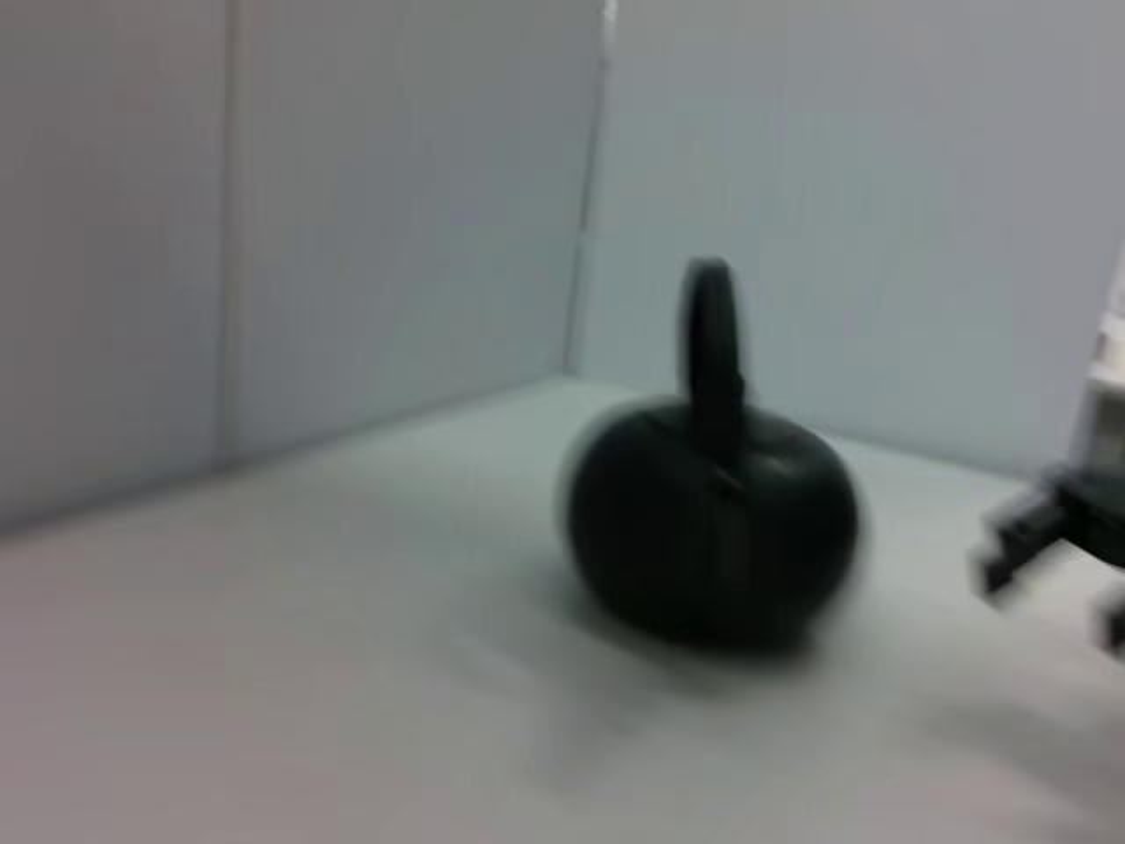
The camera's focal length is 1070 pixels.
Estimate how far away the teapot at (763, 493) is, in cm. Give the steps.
Actual size ~ 11.1 cm
Edge pixels: (624, 413), (855, 547)
Size in the image = sqrt((855 - 624)**2 + (547 - 413)**2) = 267 px
Distance = focal length * actual size / size in the image = 1070 * 11.1 / 267 = 44.5 cm
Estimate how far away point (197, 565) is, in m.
0.473
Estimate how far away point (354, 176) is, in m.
0.623
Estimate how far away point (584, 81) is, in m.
0.839
